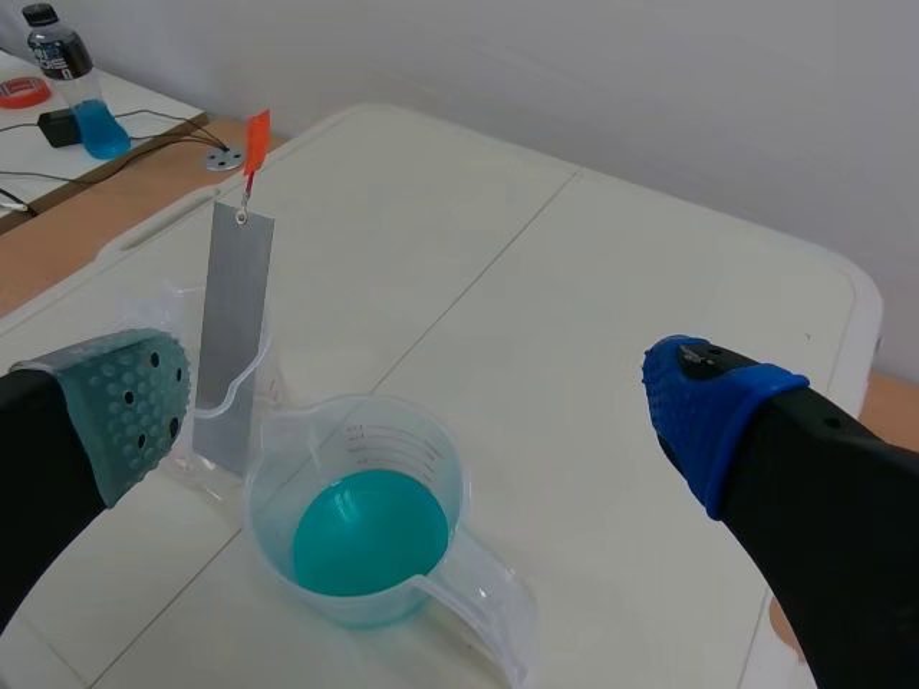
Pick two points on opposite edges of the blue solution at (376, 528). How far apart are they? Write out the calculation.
Real span: about 7.8 cm
Opposite edges: (292, 557), (439, 508)
Apparent span = sqrt((439 - 292)^2 + (557 - 508)^2) = 155 px
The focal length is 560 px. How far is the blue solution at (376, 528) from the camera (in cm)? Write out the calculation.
Distance = focal length * real span / apparent span = 560 * 7.8 / 155 = 28.2 cm
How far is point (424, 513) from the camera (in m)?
0.299
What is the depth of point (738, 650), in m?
0.284
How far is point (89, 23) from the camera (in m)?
1.078
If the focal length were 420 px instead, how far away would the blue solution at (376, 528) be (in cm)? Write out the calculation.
Distance = focal length * real span / apparent span = 420 * 7.8 / 155 = 21.1 cm
